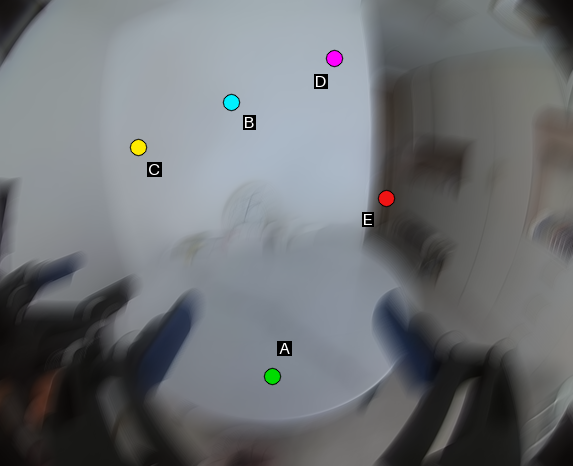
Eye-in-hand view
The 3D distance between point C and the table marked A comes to fifty-two inches.
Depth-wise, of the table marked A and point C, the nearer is the table marked A.
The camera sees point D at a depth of thirty-six inches.
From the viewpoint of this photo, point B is thirty-nine inches away.
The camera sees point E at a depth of one hundred eighteen inches.
